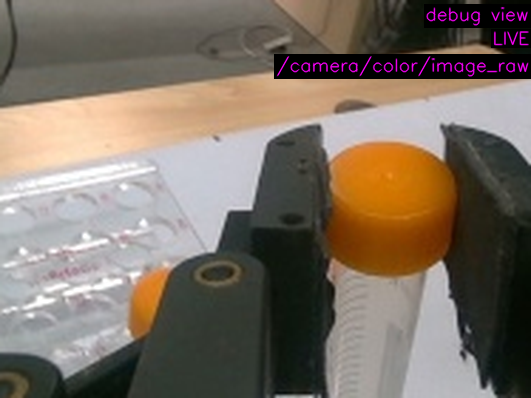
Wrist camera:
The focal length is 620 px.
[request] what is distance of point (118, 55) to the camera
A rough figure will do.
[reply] 1824 mm
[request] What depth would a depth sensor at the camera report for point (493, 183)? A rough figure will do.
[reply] 85 mm
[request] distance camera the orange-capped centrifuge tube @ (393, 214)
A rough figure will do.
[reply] 93 mm
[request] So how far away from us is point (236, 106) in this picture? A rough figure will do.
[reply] 501 mm
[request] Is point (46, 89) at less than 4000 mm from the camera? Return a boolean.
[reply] True
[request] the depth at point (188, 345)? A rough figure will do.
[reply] 62 mm
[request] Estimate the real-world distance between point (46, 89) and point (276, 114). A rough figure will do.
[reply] 1285 mm
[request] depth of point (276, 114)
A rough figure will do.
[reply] 499 mm
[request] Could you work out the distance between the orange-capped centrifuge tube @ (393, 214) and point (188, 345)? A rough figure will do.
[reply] 43 mm
